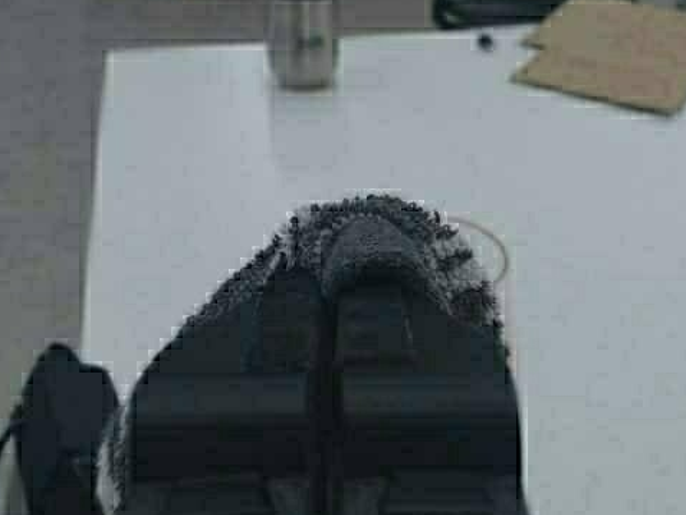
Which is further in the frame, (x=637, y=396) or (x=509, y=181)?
(x=509, y=181)

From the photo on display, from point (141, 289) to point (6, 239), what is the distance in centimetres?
169.8

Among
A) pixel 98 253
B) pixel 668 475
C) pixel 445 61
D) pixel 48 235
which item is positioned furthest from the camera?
pixel 48 235

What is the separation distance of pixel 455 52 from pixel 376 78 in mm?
118

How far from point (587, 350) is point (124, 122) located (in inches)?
19.97

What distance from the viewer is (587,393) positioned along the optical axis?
57.1 cm

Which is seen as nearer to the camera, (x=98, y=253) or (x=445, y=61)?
(x=98, y=253)

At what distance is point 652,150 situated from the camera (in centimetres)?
83.4

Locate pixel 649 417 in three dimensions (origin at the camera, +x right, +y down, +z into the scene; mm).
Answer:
(185, 97, 553)

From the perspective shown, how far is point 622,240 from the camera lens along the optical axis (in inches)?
28.02

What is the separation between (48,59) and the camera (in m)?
3.134

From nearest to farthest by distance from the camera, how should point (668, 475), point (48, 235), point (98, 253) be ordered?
point (668, 475) → point (98, 253) → point (48, 235)

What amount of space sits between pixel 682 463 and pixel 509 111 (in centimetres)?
46.4

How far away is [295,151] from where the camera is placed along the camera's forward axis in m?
0.837

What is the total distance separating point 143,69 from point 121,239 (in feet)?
1.111

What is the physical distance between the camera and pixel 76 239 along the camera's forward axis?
7.290ft

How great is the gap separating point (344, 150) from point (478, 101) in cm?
17.0

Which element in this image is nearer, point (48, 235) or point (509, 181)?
point (509, 181)

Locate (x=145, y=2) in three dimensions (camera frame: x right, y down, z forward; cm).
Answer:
(-77.9, -100.8, 359.1)

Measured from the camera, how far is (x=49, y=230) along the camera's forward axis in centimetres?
224.9

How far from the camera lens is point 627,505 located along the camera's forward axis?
0.498 metres

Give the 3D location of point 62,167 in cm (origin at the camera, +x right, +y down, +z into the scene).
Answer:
(-76.6, -24.6, 251.2)

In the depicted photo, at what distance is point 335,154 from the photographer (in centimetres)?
83.1
